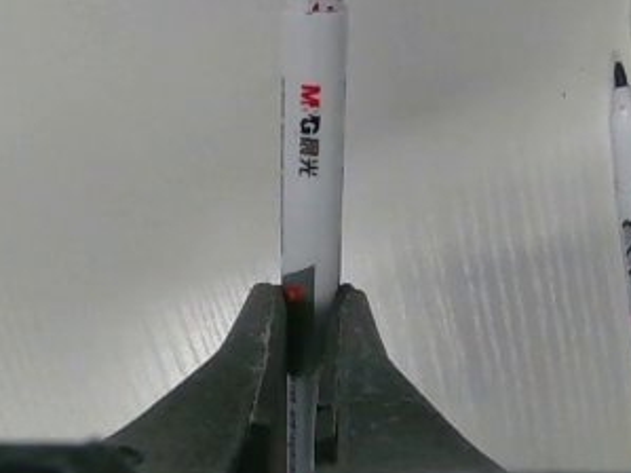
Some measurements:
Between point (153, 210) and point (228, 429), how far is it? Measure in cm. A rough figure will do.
15 cm

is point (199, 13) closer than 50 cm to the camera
Yes

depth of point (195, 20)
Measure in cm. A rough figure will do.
21 cm

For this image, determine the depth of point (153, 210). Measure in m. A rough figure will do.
0.23 m

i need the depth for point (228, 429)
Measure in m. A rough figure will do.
0.09 m

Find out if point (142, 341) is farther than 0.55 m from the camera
No

